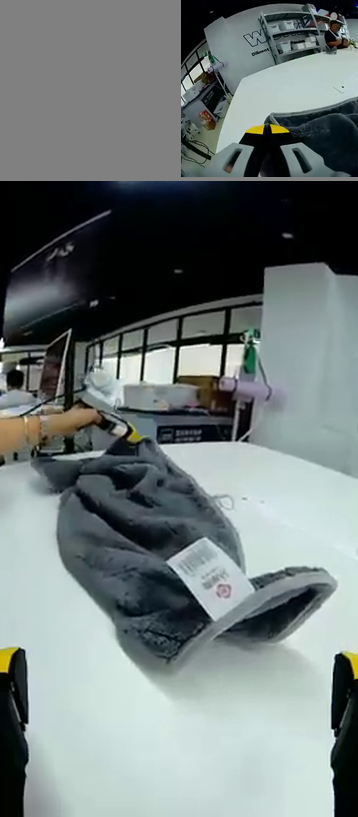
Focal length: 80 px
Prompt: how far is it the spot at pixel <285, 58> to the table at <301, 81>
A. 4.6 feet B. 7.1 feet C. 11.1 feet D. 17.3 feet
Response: B. 7.1 feet

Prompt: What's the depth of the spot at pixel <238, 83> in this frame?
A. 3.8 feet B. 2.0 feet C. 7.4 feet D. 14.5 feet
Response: C. 7.4 feet

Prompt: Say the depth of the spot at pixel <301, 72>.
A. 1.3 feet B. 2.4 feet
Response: A. 1.3 feet

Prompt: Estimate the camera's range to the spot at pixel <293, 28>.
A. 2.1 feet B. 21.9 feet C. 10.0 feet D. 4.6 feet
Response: D. 4.6 feet

